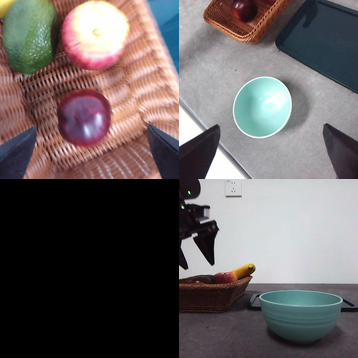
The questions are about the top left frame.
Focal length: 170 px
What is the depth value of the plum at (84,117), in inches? 6.2 in
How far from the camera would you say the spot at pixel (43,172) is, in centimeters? 19.3 cm
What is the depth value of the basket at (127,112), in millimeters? 227 mm
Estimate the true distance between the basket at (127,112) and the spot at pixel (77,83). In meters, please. 0.077 m
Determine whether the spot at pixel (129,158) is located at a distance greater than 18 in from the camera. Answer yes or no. no
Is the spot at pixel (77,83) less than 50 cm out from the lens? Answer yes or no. yes
